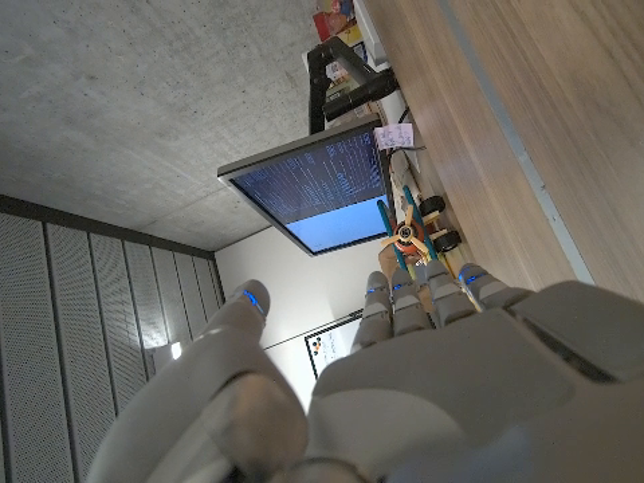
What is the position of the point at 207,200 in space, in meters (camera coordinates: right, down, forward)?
(-0.729, -0.238, 1.984)

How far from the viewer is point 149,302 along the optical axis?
191.2 centimetres

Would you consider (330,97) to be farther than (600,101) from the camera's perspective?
Yes

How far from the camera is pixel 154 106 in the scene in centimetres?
131.0

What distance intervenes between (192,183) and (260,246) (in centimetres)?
98.5

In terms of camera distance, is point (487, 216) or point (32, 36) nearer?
point (487, 216)

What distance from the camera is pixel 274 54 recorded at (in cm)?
125.4

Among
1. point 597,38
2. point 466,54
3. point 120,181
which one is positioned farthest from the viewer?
point 120,181

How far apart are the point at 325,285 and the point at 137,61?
5.817 feet

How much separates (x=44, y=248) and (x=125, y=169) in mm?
488

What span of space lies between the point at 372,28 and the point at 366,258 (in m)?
1.90

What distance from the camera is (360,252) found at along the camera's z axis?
8.084ft

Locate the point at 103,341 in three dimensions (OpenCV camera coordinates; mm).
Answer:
(-1082, 462, 1546)

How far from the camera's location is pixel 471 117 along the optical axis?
0.32 metres

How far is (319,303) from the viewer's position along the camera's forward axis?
2.46 meters

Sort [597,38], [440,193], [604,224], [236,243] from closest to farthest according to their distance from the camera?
[597,38] < [604,224] < [440,193] < [236,243]

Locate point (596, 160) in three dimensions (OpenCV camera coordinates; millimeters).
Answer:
(167, -45, 171)

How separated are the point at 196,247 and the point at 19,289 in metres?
1.23

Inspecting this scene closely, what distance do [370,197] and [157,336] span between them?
1.64 metres

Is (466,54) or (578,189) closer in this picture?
(578,189)

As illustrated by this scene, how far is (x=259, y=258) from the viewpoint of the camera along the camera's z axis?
8.755ft

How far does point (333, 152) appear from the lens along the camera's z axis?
67.2 centimetres

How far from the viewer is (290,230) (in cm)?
98.6
